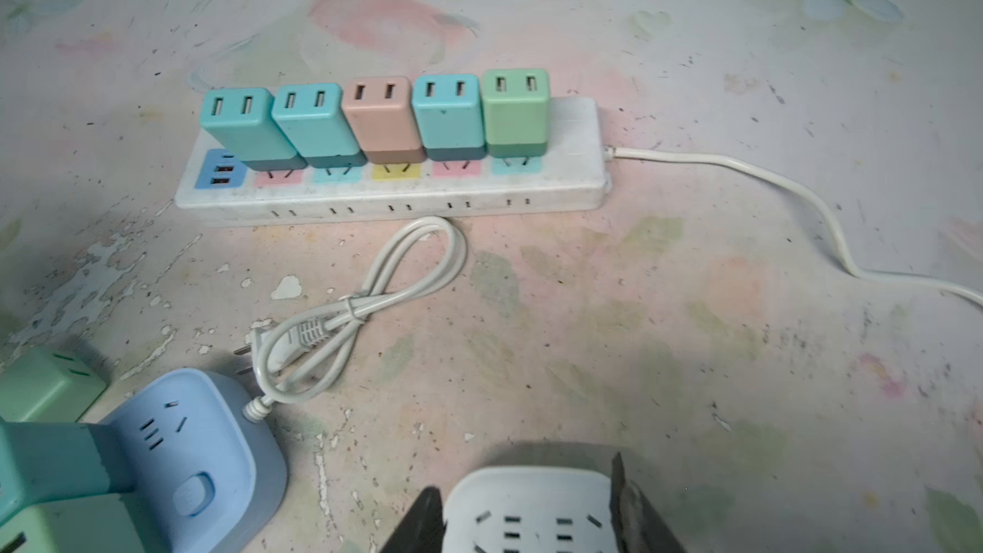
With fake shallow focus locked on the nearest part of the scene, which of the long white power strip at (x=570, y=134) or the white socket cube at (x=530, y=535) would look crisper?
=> the white socket cube
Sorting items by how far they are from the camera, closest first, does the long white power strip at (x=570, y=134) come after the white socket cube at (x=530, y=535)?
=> yes
